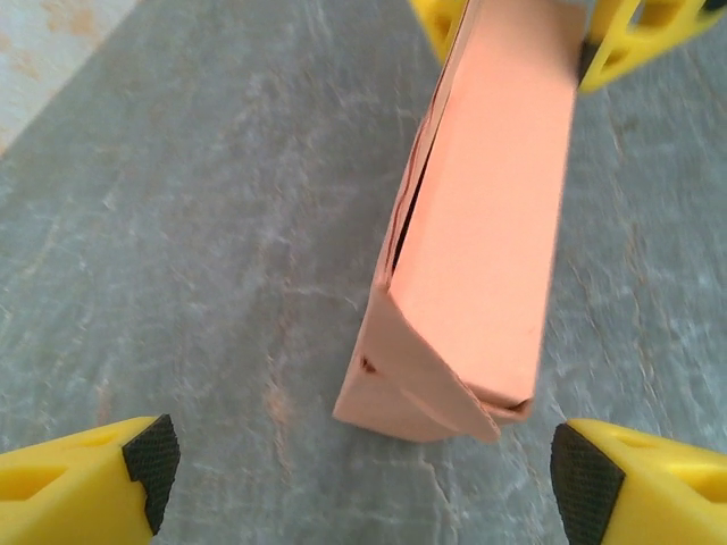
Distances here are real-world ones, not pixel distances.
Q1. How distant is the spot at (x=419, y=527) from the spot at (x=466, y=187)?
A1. 135 mm

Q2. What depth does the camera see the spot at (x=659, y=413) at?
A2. 174 mm

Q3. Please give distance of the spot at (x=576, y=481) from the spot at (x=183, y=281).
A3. 235 mm

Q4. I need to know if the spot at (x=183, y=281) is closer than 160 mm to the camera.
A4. No

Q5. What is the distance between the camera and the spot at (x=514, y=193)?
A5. 119 mm

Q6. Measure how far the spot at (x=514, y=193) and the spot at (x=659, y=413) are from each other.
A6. 122 mm

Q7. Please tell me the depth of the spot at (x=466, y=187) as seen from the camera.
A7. 117 mm

